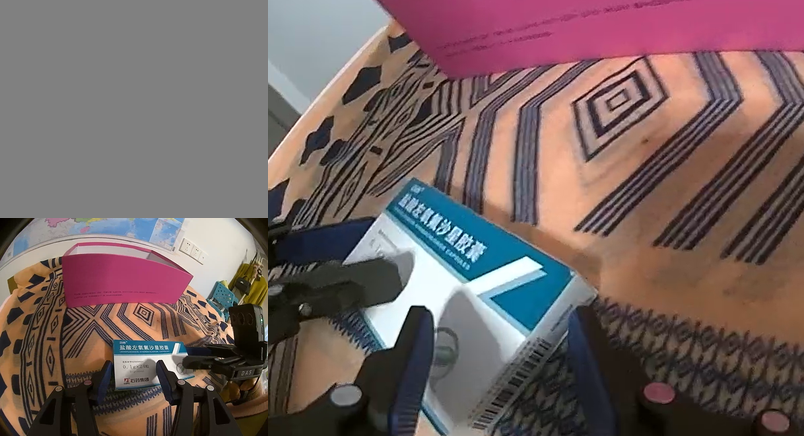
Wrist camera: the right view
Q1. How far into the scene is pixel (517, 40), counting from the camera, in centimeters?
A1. I'd say 22.4 cm.

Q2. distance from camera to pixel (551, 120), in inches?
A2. 7.8 in.

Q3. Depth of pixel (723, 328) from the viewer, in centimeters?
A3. About 10.4 cm.

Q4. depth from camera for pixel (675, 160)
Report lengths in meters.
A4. Looks like 0.148 m.

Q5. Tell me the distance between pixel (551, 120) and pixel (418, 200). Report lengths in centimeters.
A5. ~7.6 cm

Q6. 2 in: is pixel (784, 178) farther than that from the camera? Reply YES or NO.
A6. YES

